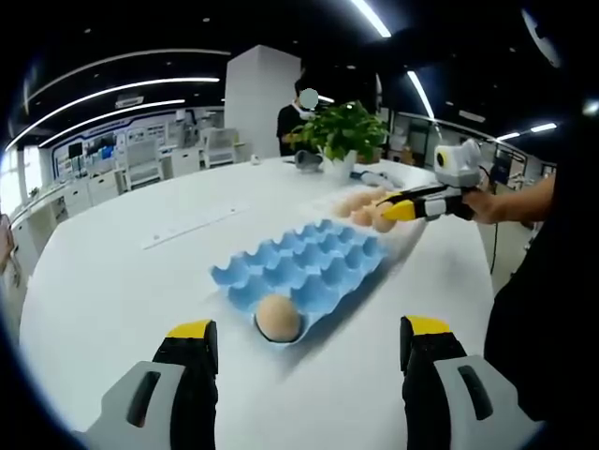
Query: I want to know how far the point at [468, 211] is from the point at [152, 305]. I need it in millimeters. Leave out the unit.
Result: 481
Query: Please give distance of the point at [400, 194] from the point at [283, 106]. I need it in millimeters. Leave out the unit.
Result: 3280
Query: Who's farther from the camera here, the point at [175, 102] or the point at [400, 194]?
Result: point at [175, 102]
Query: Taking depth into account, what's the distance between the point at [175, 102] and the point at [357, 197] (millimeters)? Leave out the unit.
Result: 6725
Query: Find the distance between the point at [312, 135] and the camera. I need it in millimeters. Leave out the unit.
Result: 721
